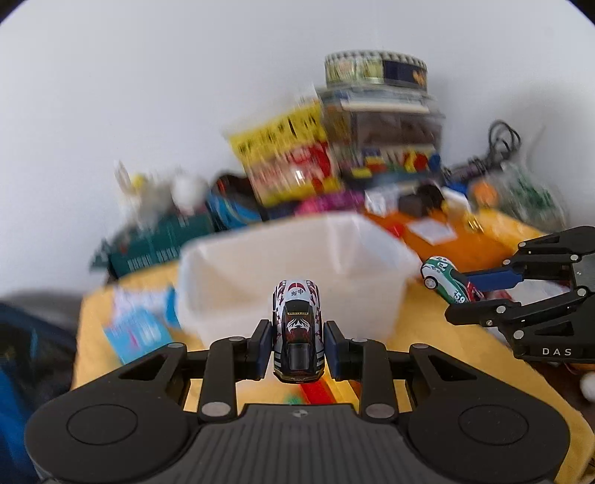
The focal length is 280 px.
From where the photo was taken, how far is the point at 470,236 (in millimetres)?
444

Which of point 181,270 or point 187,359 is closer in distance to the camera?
point 187,359

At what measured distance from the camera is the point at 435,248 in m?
0.442

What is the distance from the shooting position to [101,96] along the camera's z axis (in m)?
0.482

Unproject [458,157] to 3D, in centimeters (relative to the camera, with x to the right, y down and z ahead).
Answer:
(43.5, -29.0, 61.8)

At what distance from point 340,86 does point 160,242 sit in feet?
1.747

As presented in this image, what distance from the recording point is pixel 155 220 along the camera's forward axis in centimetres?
61.7

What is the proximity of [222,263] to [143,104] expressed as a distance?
0.519m

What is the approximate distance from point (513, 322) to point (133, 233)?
0.700 metres

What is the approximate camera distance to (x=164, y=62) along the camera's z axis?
506 millimetres

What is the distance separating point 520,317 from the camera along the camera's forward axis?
130mm

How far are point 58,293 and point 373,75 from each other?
1091 mm

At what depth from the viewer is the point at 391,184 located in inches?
23.97

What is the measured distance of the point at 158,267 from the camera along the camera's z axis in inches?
20.75

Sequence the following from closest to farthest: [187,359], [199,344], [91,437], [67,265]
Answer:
[91,437]
[187,359]
[199,344]
[67,265]

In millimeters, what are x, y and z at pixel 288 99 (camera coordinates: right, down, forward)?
(-22, -439, 646)

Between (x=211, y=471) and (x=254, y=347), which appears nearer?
(x=211, y=471)

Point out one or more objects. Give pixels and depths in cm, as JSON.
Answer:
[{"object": "blue carton", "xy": [138, 331], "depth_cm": 34.3}, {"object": "orange box", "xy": [446, 247], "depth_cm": 42.0}, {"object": "white plastic bin", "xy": [238, 283], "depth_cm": 42.4}]
